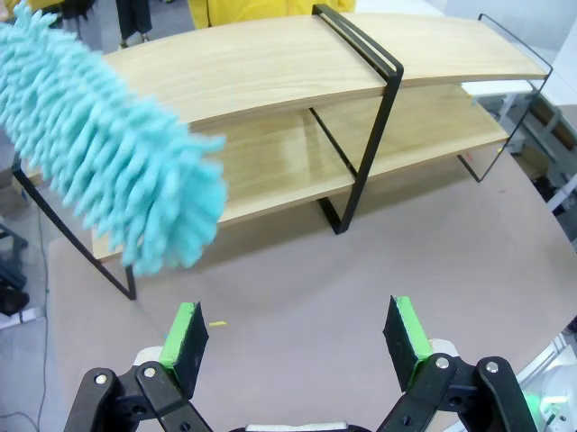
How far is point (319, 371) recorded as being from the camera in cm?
49.0

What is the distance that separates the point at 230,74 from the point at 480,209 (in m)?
0.64

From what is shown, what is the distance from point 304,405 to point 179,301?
0.892ft

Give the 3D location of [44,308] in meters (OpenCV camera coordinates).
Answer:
(-1.235, 0.444, 1.290)

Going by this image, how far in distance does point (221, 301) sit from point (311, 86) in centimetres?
38.1

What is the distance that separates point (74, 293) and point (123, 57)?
17.19 inches

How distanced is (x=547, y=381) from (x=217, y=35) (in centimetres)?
102.3

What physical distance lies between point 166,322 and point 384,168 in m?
0.44

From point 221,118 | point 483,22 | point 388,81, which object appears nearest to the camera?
point 221,118

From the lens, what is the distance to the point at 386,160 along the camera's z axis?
514 mm

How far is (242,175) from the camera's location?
48.0 cm

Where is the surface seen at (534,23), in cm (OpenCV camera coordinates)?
(144.4, -115.9, 125.8)

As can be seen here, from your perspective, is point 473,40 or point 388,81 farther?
point 473,40

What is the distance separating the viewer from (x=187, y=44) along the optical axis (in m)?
0.36

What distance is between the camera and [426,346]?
9.8 cm

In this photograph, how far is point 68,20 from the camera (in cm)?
173.8

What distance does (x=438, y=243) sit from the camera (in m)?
0.62

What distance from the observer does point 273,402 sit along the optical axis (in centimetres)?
45.9

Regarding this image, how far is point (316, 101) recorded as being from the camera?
317 mm

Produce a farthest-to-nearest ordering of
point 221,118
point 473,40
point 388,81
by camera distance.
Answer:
point 473,40, point 388,81, point 221,118

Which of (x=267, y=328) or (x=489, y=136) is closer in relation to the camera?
(x=267, y=328)

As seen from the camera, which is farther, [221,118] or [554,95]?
[554,95]

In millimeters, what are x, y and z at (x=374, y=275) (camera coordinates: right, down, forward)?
(158, 101, 581)
